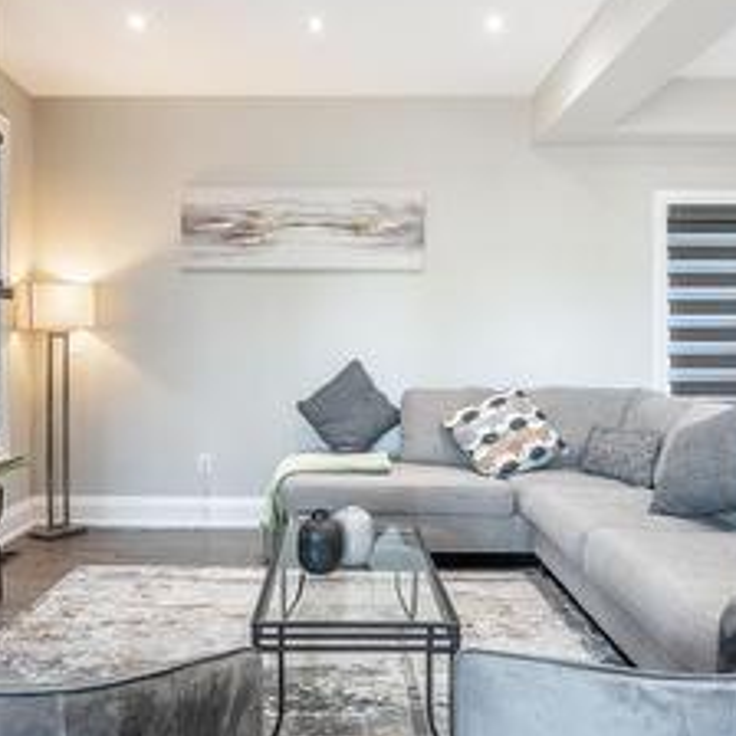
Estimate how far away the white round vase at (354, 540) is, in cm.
294.1
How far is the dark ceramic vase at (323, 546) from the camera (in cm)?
282.4
